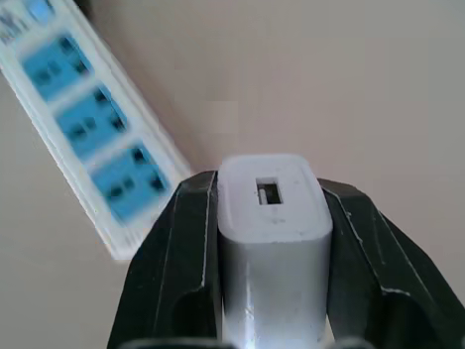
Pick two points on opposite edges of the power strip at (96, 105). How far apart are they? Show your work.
Actual size ≈ 5.6 cm
Edges: (42, 138), (132, 84)
Size in the image = sqrt((132 - 42)^2 + (138 - 84)^2) = 105 px
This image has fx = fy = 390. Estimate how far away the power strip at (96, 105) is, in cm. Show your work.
Depth = focal length * actual size / size in the image = 390 * 5.6 / 105 = 20.8 cm
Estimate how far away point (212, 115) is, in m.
0.25
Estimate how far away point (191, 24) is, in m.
0.26
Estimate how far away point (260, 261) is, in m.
0.07
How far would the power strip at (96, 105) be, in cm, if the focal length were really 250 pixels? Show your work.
Depth = focal length * actual size / size in the image = 250 * 5.6 / 105 = 13.3 cm
